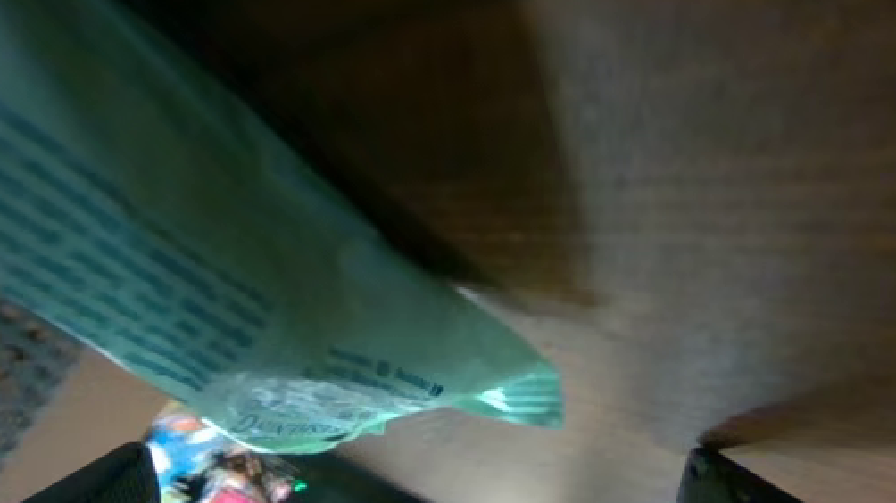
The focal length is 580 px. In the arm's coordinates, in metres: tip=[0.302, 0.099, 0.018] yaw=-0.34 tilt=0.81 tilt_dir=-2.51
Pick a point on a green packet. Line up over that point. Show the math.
Green packet: at (63, 157)
Where the gripper would land: (501, 330)
Error right in the image ≈ -0.044 m
Error up in the image ≈ 0.052 m
Image right, in the arm's axes = (cos(yaw), sin(yaw)) = (cos(-0.34), sin(-0.34)) = (0.943, -0.333)
Image up, in the arm's axes = (-sin(yaw), cos(yaw)) = (0.333, 0.943)
Move = error right × image right + error up × image up = -0.044 × (0.943, -0.333) + 0.052 × (0.333, 0.943) = (-0.024, 0.064) m
Goal = tip + move = (0.302, 0.099) + (-0.024, 0.064) = (0.278, 0.163) m
Distance to move = √((-0.024)² + 0.064²) = 0.068 m
Already lined up (within 0.02 m)? 0.068 ≥ 0.02, so no
